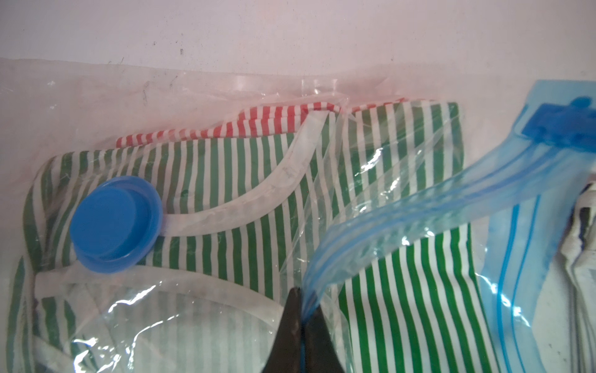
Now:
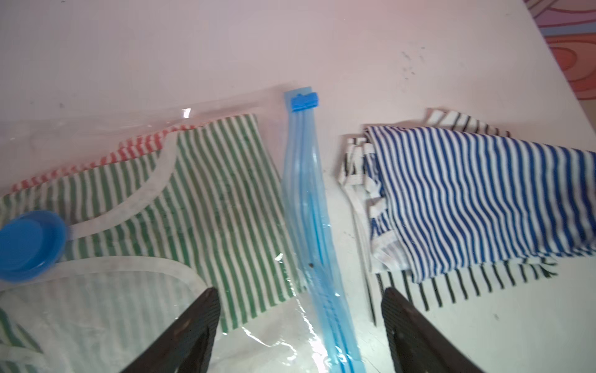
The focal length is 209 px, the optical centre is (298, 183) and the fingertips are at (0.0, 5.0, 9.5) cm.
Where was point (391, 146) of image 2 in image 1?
out of view
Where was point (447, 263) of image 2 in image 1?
out of view
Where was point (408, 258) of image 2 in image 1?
out of view
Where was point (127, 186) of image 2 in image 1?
[240, 176]
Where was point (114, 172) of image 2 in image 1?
[228, 152]
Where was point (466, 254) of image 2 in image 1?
out of view
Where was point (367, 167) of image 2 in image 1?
out of view
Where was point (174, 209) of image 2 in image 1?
[297, 229]
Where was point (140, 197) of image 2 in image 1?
[257, 199]
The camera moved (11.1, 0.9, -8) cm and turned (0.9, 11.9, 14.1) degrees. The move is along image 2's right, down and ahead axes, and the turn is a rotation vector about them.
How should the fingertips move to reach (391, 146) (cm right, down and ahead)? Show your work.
Same point in image 1: out of view, so can't triangulate
Depth ~ 26.9 cm
Right of the camera ~ 12.0 cm
Down from the camera ~ -4.4 cm
From the fingertips = (right, down, depth) - fingertips = (12.0, -4.4, 26.9) - (0.0, 5.0, 9.5) = (12.0, -9.4, 17.4) cm
Between the fingers? no
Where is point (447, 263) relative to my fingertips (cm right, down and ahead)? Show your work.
Same point in image 1: out of view, so can't triangulate
Depth ~ 24.9 cm
Right of the camera ~ 17.8 cm
Down from the camera ~ 8.9 cm
From the fingertips = (right, down, depth) - fingertips = (17.8, 8.9, 24.9) - (0.0, 5.0, 9.5) = (17.8, 3.9, 15.4) cm
Between the fingers? no
